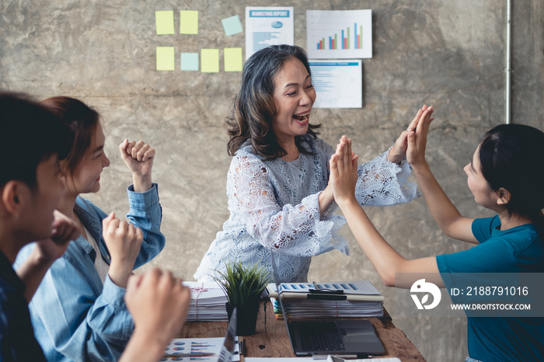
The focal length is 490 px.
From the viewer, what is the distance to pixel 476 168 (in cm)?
160

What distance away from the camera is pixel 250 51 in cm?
328

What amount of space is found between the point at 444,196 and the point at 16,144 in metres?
1.65

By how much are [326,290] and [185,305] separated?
0.99m

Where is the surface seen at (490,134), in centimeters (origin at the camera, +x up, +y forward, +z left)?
(15, 156, -70)

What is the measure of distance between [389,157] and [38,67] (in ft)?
8.31

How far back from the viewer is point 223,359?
1167 millimetres

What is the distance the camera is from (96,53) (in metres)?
3.27

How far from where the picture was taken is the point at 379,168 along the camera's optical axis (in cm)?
187

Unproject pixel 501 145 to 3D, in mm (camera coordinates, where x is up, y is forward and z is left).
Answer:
(109, 1501, -708)

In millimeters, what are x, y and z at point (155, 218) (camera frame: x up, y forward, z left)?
(-138, 1781, 428)

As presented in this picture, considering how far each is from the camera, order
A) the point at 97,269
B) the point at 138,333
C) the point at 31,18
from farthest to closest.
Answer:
the point at 31,18 > the point at 97,269 > the point at 138,333

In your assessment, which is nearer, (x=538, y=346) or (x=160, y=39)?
(x=538, y=346)

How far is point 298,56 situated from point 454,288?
1097 mm

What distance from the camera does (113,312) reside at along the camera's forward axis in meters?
1.14

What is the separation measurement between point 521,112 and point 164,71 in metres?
2.50

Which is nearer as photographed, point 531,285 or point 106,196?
point 531,285

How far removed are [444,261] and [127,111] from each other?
2.46m

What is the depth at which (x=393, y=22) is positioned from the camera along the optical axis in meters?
3.33

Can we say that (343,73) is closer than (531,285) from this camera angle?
No

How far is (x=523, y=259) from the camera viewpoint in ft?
4.74

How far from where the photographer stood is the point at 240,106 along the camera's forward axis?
6.70 ft

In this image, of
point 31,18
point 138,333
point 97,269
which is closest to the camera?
point 138,333
